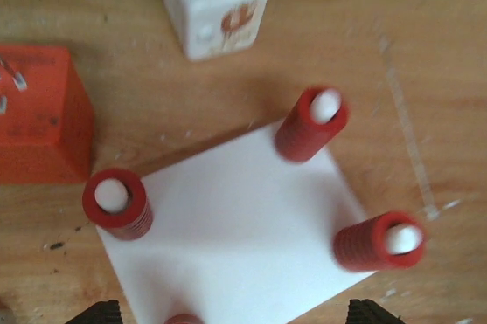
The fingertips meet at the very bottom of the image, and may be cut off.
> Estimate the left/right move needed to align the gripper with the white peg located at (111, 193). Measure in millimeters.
55 millimeters to the left or so.
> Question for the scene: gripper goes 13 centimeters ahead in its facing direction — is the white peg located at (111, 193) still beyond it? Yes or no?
No
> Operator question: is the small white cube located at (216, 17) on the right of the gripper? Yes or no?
No
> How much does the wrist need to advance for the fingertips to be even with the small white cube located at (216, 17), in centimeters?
Around 17.7 centimeters forward.
